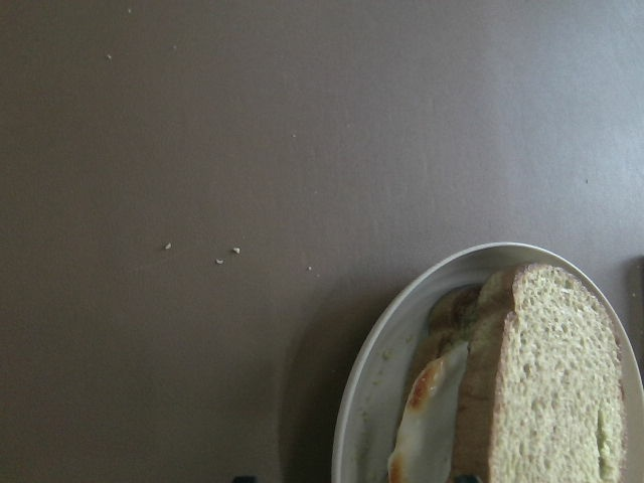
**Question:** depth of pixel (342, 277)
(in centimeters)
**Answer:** approx. 22.2 cm

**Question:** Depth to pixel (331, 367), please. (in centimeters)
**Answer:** approx. 21.5 cm

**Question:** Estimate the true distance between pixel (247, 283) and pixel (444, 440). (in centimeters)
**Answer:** approx. 10.9 cm

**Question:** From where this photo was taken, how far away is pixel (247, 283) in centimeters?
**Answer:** approx. 20.2 cm

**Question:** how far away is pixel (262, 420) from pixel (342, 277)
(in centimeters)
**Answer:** approx. 7.3 cm

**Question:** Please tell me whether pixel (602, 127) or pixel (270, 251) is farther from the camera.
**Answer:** pixel (602, 127)

